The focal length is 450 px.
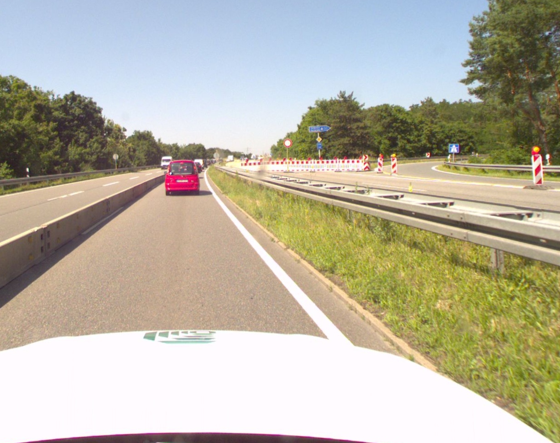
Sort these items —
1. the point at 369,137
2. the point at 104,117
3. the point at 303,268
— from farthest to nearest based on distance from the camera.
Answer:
the point at 369,137 > the point at 104,117 > the point at 303,268

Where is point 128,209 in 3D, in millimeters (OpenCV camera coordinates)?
(-5065, -339, 14174)

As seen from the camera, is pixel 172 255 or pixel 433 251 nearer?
pixel 433 251

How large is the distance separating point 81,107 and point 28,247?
6494 centimetres

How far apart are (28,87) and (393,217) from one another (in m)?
60.7

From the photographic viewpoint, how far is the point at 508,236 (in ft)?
15.1

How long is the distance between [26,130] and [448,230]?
132ft

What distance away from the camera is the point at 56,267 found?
6147mm

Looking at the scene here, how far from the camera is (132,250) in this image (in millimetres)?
7550

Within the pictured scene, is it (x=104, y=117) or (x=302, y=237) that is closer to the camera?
(x=302, y=237)

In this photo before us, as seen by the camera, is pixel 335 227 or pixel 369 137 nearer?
pixel 335 227

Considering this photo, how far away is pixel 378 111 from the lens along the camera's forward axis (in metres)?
82.6

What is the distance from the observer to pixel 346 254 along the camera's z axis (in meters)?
6.66

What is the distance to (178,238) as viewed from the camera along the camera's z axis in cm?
880

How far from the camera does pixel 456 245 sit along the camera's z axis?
21.3 feet

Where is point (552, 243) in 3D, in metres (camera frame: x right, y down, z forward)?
(2.03, 0.13, 4.14)

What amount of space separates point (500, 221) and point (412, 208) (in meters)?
1.51

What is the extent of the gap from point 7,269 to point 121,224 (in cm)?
543

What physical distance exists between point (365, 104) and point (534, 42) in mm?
43189

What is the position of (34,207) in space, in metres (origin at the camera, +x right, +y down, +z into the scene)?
(-8.88, -0.39, 14.69)

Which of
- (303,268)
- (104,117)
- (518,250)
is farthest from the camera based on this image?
(104,117)

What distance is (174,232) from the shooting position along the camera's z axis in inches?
376

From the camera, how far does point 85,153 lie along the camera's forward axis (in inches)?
2178
